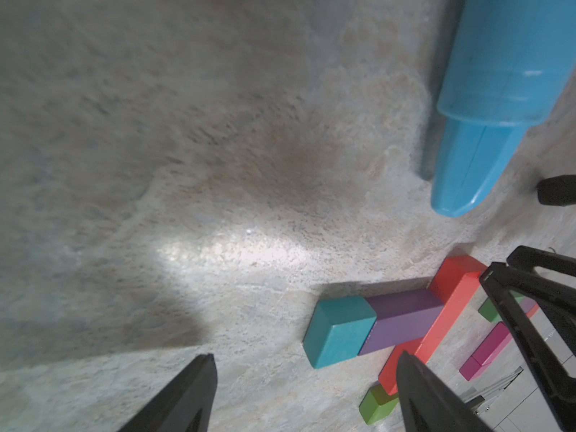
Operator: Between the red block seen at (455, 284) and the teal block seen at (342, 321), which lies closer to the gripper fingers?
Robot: the teal block
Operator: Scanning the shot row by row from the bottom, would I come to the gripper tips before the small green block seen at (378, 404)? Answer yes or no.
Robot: no
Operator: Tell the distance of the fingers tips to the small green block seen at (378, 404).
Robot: 5.9 in
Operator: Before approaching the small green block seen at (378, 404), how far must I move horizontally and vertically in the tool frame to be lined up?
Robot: 2.3 in right; 5.0 in down
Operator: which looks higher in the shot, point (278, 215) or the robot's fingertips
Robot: point (278, 215)
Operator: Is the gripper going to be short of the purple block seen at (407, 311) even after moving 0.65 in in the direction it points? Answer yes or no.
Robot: yes
